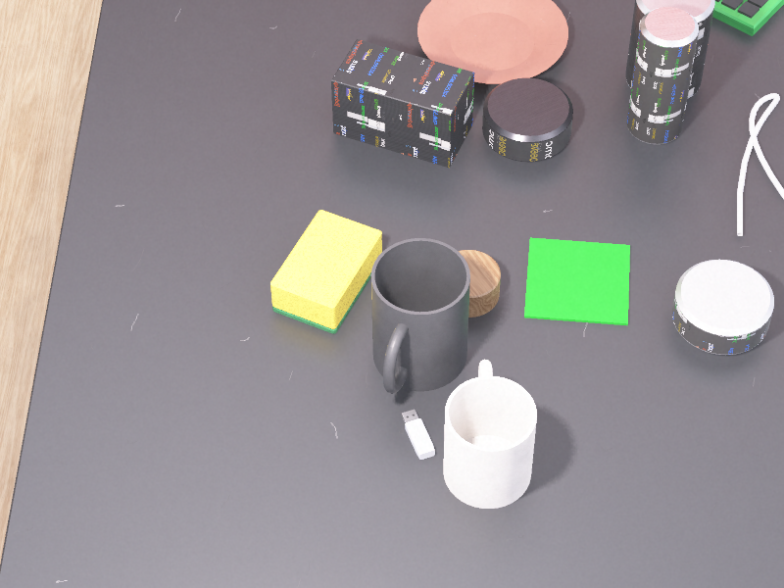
Determine the distance from the plate at x=494, y=36 to pixel x=317, y=303. Measure in m. Just the number. 0.40
Which is closer: the plate at x=494, y=36, the can at x=722, y=307? can
What's the camera depth reading for pixel x=316, y=290? Measure in m. Just the number. 1.56
From where this photo was taken, how far away is pixel x=472, y=429? Measure in m. Just the number. 1.50
If you measured straight from pixel x=462, y=110 to the can at x=722, y=307 with a ruler, what would you get? Measure in m. Just the number. 0.31
Depth reading at pixel x=521, y=256? Measure in m. Just the number. 1.63
Pixel x=556, y=379 is how far from the camera? Measure in m. Just the number. 1.55
